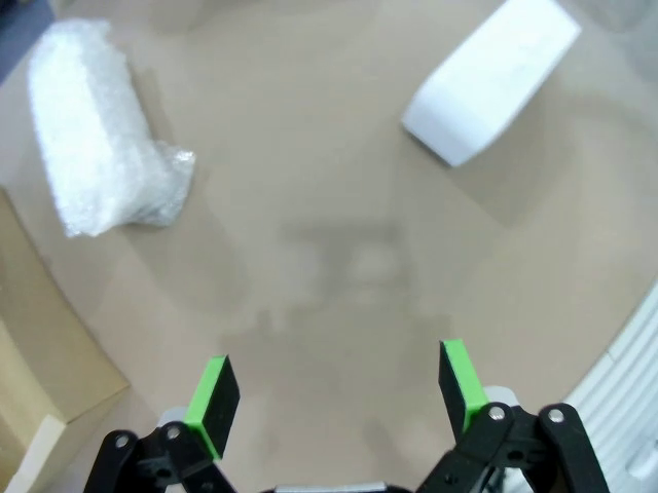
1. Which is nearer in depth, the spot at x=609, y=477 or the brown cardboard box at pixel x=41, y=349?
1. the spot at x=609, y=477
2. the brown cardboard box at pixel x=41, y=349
2.
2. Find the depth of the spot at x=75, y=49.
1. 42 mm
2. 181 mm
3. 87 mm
2.
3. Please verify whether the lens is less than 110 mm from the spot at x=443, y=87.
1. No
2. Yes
1.
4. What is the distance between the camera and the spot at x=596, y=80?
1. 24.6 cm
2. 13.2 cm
1.
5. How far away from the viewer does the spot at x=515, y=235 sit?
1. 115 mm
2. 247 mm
2.
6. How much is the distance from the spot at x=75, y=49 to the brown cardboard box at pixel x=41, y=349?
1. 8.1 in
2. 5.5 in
1.
